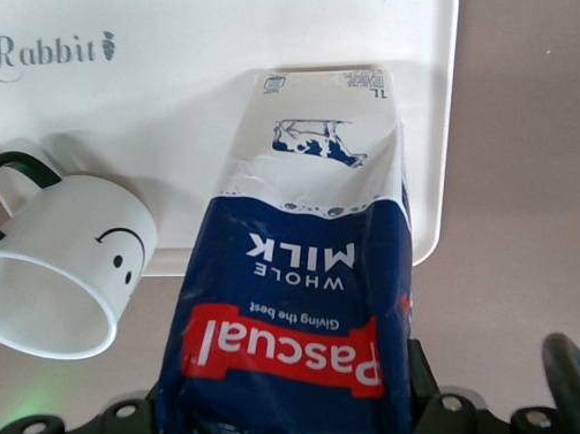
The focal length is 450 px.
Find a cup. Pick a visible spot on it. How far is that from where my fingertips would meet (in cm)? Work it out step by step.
Where the fingertips would meet: pixel (301, 356), depth ≈ 16.4 cm
Cup: pixel (47, 284), depth ≈ 29.1 cm
Ahead = object depth - fingertip depth = 29.1 - 16.4 = 12.7 cm
Right of the fingertips ≈ -17.6 cm
Down from the fingertips ≈ 0.0 cm
Distance = √(ahead² + right² + down²) = √(12.7² + (-17.6)² + 0.0²) = 21.7 cm
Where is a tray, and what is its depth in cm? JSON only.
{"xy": [110, 68], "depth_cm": 26.3}
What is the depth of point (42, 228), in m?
0.256
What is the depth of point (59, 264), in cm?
24.1
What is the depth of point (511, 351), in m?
0.406
